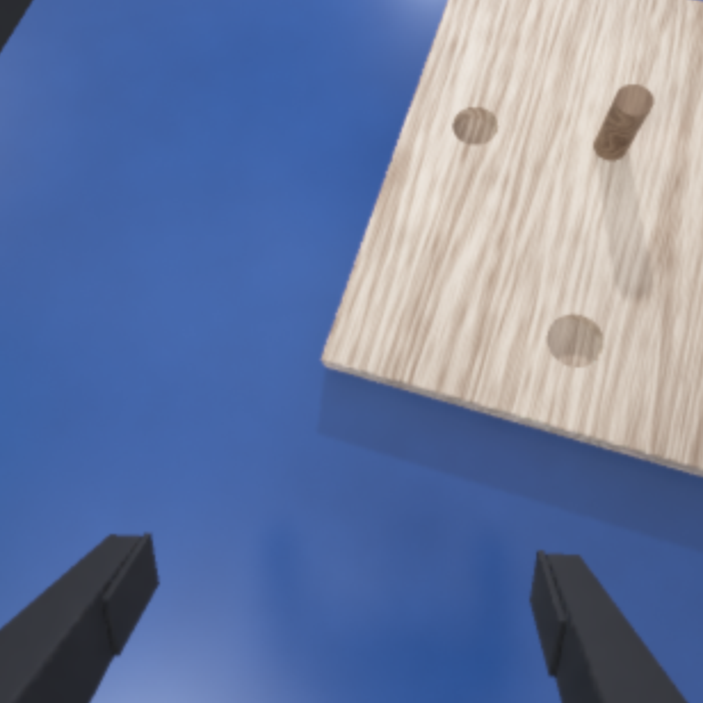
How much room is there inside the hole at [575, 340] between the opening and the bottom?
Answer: 5 millimeters
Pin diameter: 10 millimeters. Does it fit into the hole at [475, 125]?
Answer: yes
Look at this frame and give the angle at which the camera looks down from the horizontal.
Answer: 72°
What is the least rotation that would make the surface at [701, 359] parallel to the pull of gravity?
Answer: 90°
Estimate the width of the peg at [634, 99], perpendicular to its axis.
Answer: 11 millimeters
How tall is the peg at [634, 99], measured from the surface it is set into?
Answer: 21 millimeters
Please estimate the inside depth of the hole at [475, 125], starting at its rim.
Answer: 6 millimeters
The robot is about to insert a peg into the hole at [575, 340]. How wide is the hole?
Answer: 17 millimeters
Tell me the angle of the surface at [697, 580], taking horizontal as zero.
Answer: 0°
